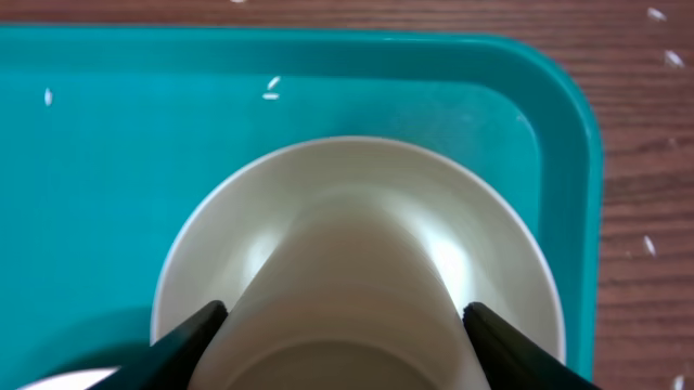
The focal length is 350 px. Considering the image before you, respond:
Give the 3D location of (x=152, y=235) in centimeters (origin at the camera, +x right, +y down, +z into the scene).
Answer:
(-8.5, 1.9, 15.5)

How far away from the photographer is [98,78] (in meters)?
0.155

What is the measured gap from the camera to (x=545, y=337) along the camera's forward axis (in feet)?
0.324

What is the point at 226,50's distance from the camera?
144 millimetres

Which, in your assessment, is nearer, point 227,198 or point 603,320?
point 227,198

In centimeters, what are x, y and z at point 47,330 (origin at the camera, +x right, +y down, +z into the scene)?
(-13.6, 6.3, 15.9)

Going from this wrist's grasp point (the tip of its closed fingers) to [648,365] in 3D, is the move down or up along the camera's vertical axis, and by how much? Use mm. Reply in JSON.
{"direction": "down", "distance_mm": 36}

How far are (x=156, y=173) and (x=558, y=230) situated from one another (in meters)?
0.169

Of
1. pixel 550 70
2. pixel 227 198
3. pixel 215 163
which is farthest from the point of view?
pixel 215 163

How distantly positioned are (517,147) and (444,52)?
0.160 ft

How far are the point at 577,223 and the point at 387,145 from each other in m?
0.085

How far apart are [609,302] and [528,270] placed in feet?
0.252

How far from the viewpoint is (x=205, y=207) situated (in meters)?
0.102

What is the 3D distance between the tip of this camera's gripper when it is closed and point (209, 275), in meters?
0.044

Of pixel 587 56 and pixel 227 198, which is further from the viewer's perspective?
pixel 587 56

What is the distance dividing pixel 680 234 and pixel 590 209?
50 millimetres

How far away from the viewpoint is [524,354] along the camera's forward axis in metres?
0.065

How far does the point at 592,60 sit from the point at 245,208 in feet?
0.495

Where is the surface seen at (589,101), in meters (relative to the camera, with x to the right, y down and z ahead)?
(0.102, -0.038, 0.145)

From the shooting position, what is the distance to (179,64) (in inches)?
5.88

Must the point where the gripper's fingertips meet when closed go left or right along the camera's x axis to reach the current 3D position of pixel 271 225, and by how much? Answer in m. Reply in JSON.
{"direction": "left", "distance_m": 0.022}

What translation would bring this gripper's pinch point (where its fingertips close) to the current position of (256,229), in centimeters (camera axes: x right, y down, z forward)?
(-2.7, -2.4, 1.5)

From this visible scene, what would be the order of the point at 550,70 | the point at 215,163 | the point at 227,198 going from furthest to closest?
the point at 215,163 > the point at 550,70 > the point at 227,198

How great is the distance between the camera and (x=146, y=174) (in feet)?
0.507

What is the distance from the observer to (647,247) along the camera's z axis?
143mm

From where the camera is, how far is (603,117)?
0.144m
